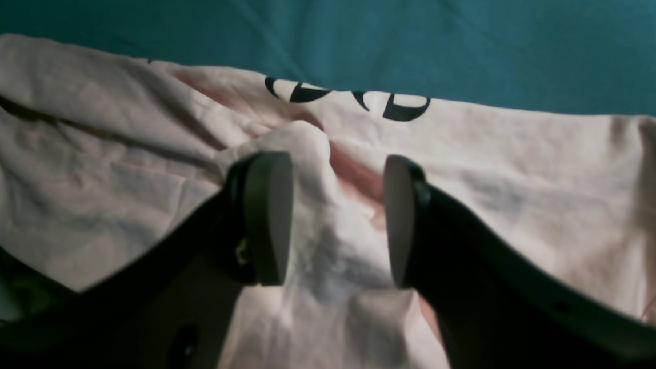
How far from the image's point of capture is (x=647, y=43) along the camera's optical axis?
0.652 feet

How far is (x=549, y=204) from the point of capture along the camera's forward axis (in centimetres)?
18.1

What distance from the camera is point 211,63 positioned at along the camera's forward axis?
29.2cm

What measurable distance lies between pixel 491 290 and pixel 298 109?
0.639ft

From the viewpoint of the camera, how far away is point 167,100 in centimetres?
27.2

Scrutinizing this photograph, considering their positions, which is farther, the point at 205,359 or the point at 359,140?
the point at 359,140

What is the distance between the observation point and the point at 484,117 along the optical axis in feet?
0.671

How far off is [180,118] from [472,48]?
237 millimetres

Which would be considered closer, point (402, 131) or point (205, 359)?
point (205, 359)

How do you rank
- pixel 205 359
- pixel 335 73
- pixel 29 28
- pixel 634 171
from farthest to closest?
pixel 29 28 > pixel 335 73 > pixel 634 171 > pixel 205 359

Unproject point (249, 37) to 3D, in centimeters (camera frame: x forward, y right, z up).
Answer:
(28.8, -7.1, 13.3)

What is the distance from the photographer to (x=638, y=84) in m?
0.195

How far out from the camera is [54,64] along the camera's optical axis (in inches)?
13.05

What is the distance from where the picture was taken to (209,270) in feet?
0.249

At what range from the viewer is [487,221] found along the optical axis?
0.187m

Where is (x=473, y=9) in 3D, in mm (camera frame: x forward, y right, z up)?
(236, 110, 132)

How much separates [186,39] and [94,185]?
0.523 feet

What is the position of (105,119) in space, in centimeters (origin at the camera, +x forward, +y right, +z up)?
(29.1, -20.4, 5.9)

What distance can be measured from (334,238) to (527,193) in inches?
4.68

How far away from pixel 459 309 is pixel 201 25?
33.3cm

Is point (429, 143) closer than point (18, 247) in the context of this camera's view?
Yes

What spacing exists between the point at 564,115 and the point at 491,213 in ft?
0.273

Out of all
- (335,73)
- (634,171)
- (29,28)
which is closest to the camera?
(634,171)
